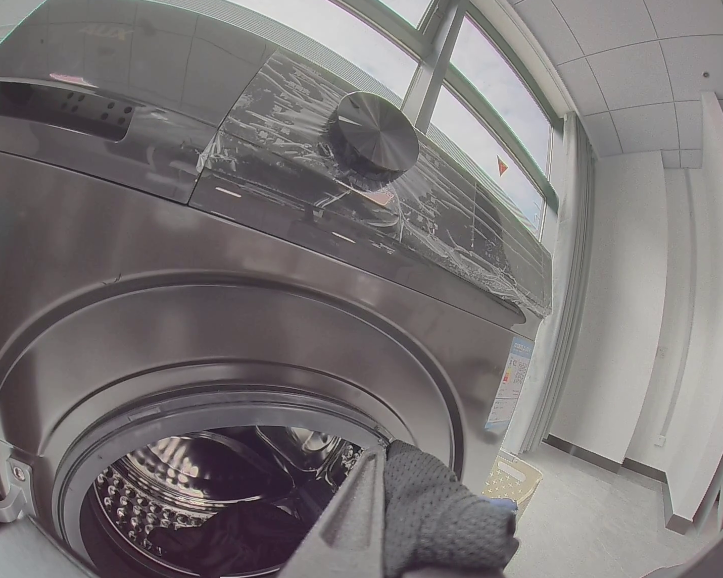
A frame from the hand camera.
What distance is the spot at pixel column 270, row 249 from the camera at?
The depth is 141 millimetres.
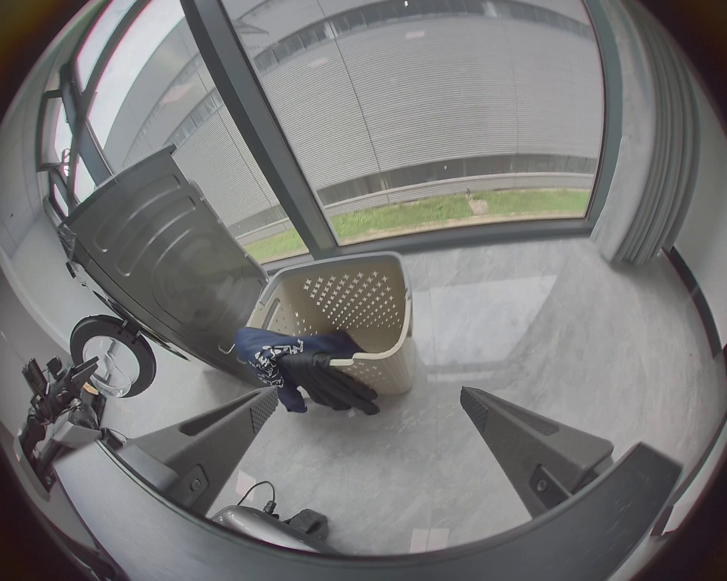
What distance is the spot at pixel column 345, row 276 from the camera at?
The depth is 524 millimetres.
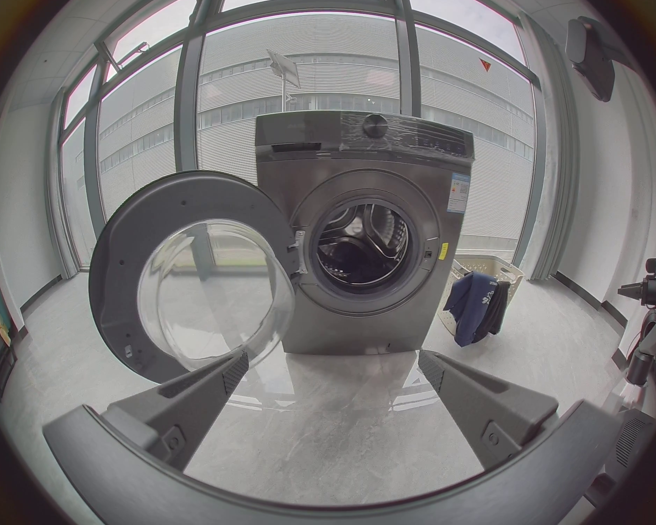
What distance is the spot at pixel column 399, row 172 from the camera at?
The depth is 410 millimetres.
